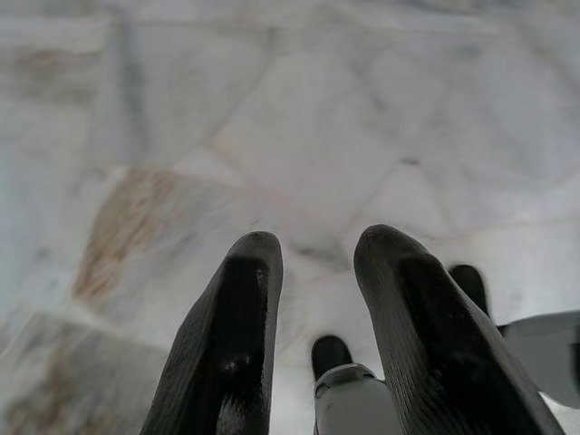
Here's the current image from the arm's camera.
Of point (485, 82) and point (512, 249), the one sitting further away is point (485, 82).
The photo places point (69, 49) at a depth of 83.7 cm.
The photo places point (102, 417) at a depth of 64.6 cm.
